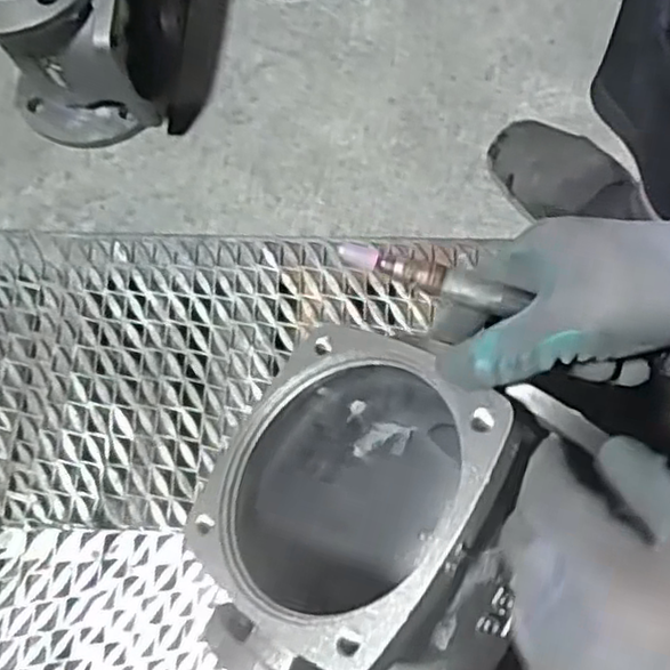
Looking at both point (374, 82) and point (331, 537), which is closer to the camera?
point (331, 537)

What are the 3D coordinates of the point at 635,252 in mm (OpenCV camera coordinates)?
(135, -37, 340)

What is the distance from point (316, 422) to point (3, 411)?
284 mm

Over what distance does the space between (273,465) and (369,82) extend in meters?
0.54

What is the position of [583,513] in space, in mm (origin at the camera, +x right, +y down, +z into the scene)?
(97, 70, 295)

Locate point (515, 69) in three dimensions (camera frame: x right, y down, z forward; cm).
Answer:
(19.8, -29.1, 84.3)

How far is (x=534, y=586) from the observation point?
309 millimetres

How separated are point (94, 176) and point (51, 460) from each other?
1.263 feet

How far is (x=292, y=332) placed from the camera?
0.60 metres

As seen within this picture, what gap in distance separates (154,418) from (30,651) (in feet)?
0.59

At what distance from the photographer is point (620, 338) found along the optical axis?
1.117 ft

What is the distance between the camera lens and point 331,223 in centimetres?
82.2

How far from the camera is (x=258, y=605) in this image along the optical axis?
0.37 m

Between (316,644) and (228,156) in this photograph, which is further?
(228,156)

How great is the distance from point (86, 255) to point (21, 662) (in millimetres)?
301

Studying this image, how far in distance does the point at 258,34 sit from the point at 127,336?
0.43m

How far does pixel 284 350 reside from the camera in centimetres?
59.7

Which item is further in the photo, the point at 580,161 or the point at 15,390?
the point at 580,161

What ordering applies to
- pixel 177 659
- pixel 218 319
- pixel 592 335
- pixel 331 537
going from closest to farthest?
pixel 592 335, pixel 331 537, pixel 177 659, pixel 218 319

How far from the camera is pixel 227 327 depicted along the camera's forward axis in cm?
60.5

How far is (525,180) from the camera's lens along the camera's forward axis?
0.77 metres

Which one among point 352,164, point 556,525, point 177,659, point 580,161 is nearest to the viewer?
point 556,525

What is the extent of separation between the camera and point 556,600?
0.29m
